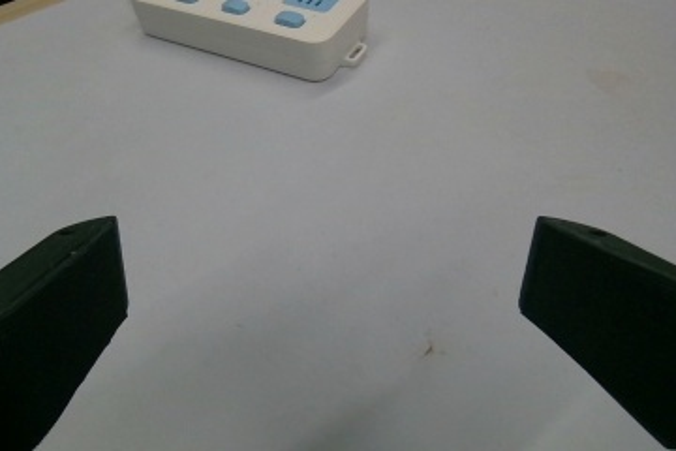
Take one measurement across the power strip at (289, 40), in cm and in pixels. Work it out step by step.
Actual span ~ 13.9 cm
Edges: (168, 40), (363, 40)
Apparent span = 363 - 168 = 195 px
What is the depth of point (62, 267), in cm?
7.0
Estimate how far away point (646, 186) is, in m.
0.19
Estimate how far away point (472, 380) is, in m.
0.15
